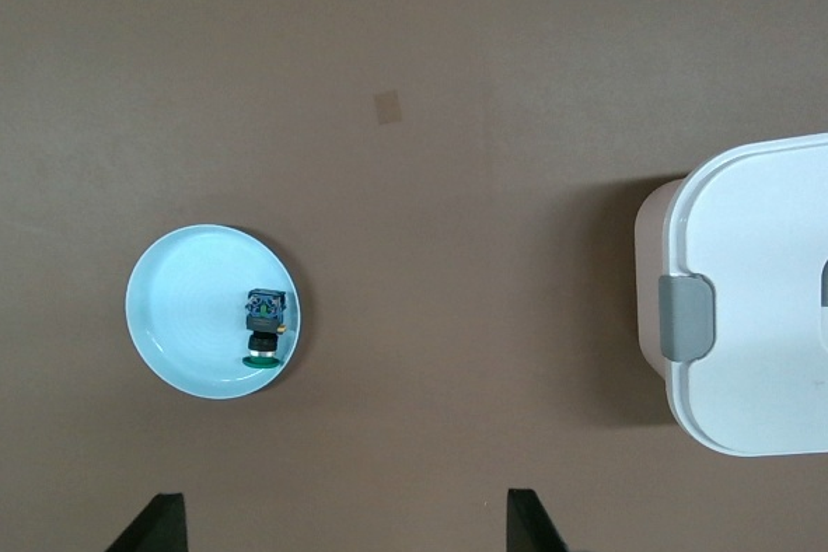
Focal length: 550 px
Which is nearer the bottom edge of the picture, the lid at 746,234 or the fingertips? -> The fingertips.
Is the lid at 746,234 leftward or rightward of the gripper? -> Right.
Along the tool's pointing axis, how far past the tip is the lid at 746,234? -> Approx. 0.225 m.
